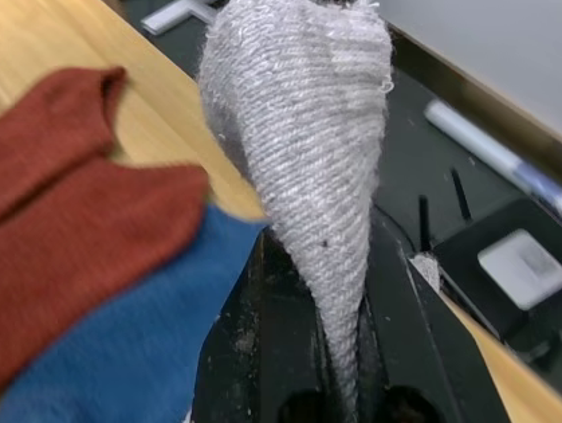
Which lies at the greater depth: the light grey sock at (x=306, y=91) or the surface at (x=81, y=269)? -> the surface at (x=81, y=269)
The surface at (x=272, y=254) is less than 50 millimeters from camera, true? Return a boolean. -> false
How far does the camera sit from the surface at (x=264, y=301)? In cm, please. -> approx. 6.5 centimeters
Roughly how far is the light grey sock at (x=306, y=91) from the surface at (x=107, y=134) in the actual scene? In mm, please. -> approx. 241 millimeters
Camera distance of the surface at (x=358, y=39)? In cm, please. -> approx. 7.3 centimeters
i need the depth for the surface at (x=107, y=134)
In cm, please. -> approx. 28.5 centimeters
